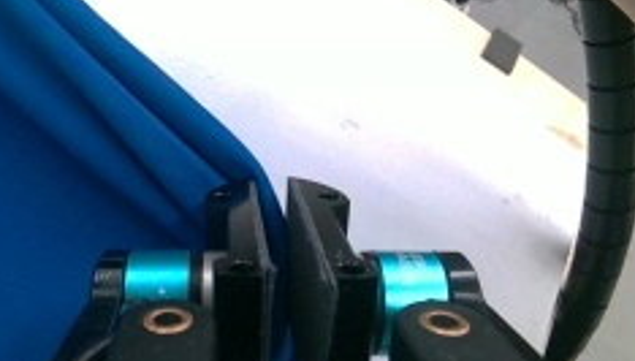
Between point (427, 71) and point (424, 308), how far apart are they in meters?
0.233

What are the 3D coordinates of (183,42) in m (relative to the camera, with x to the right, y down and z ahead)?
(-0.052, -0.054, 0.228)

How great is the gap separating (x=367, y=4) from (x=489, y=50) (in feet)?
0.255

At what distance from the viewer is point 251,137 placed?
0.211 metres

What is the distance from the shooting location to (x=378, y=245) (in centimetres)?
20.5

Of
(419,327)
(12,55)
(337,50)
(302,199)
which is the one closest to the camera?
(419,327)

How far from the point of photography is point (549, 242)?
25.5cm

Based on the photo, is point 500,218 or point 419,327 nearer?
point 419,327

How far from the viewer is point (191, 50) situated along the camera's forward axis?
22.7 cm

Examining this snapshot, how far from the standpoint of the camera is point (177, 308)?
0.074 m

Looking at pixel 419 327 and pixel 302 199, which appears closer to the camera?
pixel 419 327

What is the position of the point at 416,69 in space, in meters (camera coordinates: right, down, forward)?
(0.046, -0.052, 0.297)

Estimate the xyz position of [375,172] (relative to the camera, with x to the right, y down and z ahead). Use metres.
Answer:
(0.021, -0.003, 0.231)

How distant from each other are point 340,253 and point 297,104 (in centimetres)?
15.3

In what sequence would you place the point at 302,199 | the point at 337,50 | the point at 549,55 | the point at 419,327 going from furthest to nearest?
1. the point at 549,55
2. the point at 337,50
3. the point at 302,199
4. the point at 419,327

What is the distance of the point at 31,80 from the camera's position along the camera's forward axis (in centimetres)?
13.8

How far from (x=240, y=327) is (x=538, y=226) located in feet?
0.667

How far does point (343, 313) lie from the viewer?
0.271 feet

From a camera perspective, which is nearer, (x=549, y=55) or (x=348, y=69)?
(x=348, y=69)

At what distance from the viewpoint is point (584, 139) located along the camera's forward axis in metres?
0.332

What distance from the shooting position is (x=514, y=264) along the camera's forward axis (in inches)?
9.25

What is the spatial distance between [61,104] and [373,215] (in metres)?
0.115

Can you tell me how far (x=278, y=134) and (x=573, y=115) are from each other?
0.646ft
